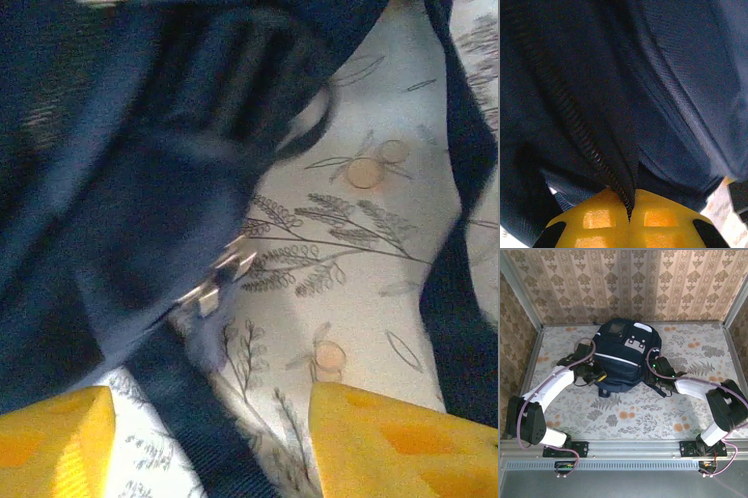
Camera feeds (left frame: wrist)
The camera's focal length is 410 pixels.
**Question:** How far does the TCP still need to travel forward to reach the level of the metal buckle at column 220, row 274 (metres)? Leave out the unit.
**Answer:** 0.052

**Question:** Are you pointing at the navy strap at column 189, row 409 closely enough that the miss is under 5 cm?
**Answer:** yes

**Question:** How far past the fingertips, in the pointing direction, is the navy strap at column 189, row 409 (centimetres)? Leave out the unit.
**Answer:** 3.2

